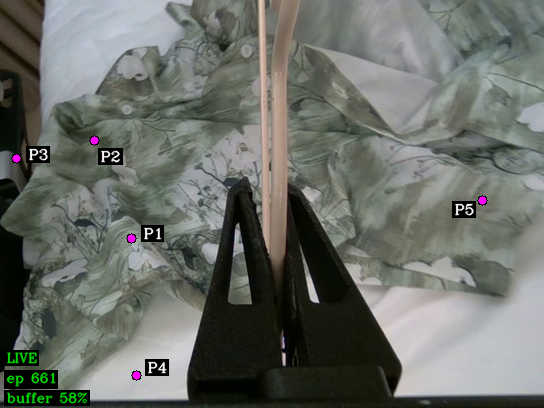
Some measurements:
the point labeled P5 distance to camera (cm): 23.9
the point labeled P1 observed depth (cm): 32.3
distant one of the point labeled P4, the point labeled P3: point labeled P3
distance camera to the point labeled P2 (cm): 43.3
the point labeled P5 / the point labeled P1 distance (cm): 27.5
